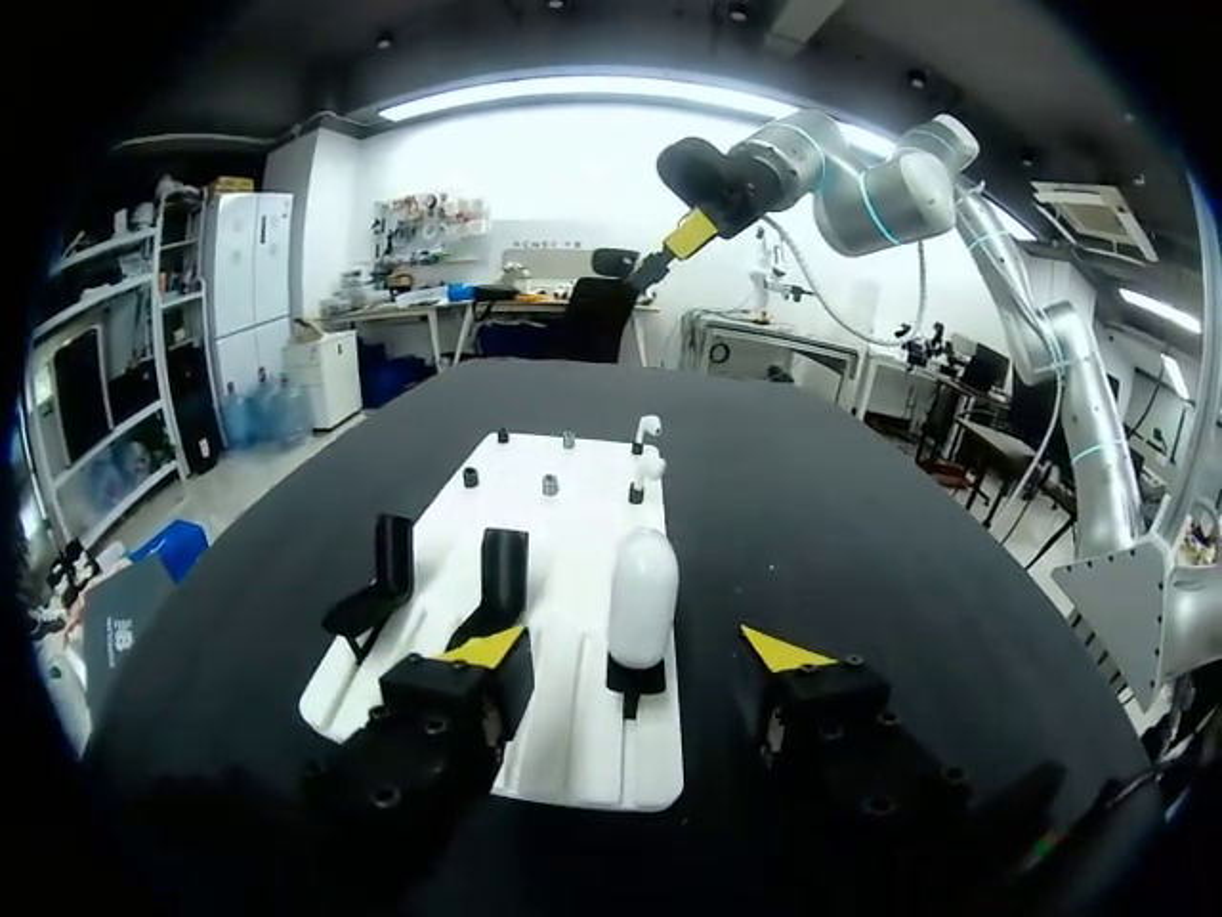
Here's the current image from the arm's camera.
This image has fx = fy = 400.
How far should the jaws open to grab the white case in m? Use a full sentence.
The span of the white case from edge to edge is 0.023m.

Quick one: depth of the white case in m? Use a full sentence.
The distance between the lens and the white case is 0.129m.

